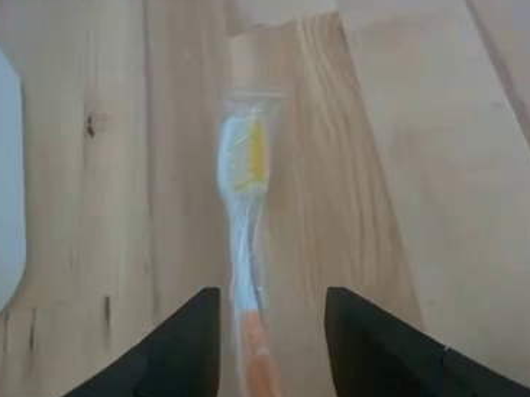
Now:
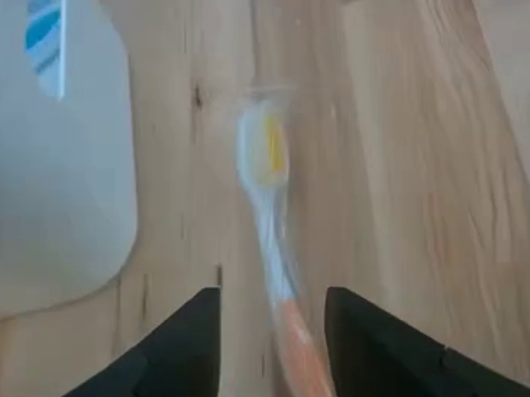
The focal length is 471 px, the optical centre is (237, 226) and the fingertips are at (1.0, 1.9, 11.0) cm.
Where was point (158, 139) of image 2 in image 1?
[50, 168]
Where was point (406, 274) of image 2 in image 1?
[283, 296]
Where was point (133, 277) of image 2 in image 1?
[21, 312]
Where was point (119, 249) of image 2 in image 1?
[8, 282]
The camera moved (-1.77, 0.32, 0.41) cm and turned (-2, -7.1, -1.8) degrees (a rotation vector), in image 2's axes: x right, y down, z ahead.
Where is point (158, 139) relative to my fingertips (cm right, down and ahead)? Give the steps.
Same point in image 1: (50, 168)
Lens distortion: small
Without the rotation = (50, 168) rotated by (2, 7.1, 1.8) degrees = (116, 149)
Shift in x = 116 - 158 = -42 px
Pixels from centre = 116 - 237 = -121 px
Depth = (focal length · move right - pixels from centre · move ahead) / shift = (471 · (-1.77) - (-121) · 0.41) / (-42) = (-833.67 - (-49.61)) / (-42) = -784.06 / (-42) = 18.7 cm
Right of the camera = (x - centre x) · depth / focal length = (158 - 237) · 18.7 / 471 = -3.1 cm
Down from the camera = (y - centre y) · depth / focal length = (139 - 226) · 18.7 / 471 = -3.5 cm
From the fingertips = (right, down, depth) - fingertips = (-3.1, -3.5, 18.7) - (1.0, 1.9, 11.0) = (-4.1, -5.4, 7.7) cm
If I closed now, would that point be between the fingertips? no
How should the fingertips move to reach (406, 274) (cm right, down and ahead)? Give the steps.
Same point in image 1: (283, 296)
Lens distortion: small
Without the rotation = (283, 296) rotated by (2, 7.1, 1.8) degrees = (341, 283)
Shift in x = 341 - 406 = -65 px
Pixels from centre = 341 - 237 = 104 px
Depth = (focal length · move right - pixels from centre · move ahead) / shift = (471 · (-1.77) - 104 · 0.41) / (-65) = (-833.67 - 42.64) / (-65) = -876.31 / (-65) = 13.5 cm
Right of the camera = (x - centre x) · depth / focal length = (406 - 237) · 13.5 / 471 = 4.8 cm
Down from the camera = (y - centre y) · depth / focal length = (274 - 226) · 13.5 / 471 = 1.4 cm
From the fingertips = (right, down, depth) - fingertips = (4.8, 1.4, 13.5) - (1.0, 1.9, 11.0) = (3.8, -0.5, 2.5) cm
If I closed now, would that point be between the fingertips? no
